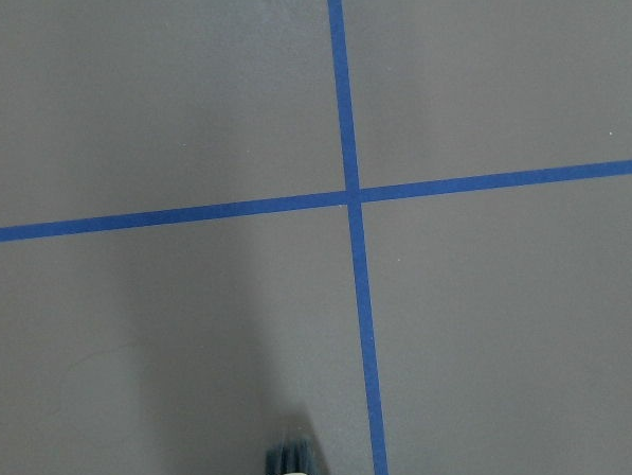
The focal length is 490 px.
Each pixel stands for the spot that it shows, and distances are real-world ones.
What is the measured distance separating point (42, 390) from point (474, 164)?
352 millimetres

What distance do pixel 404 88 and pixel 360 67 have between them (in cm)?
3.5

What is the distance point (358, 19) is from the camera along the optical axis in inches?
13.43

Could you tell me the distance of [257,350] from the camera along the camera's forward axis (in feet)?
1.163

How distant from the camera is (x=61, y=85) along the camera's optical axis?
34.4 cm

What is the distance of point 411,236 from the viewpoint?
0.350 meters

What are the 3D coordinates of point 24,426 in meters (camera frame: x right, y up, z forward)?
(-0.213, -0.139, 0.358)

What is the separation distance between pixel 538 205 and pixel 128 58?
0.308m

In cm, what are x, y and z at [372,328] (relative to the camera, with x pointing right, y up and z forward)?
(4.0, -6.5, 35.3)

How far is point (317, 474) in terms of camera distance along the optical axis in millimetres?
354

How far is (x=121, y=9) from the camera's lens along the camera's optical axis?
34.1 cm

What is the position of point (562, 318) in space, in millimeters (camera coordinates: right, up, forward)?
(177, -58, 353)

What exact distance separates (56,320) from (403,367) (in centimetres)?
25.3

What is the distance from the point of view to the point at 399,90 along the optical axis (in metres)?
0.344

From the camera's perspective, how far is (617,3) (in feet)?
1.116

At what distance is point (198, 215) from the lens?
0.349 meters

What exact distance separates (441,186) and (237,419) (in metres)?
0.223

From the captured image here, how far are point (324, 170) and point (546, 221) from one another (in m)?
0.162
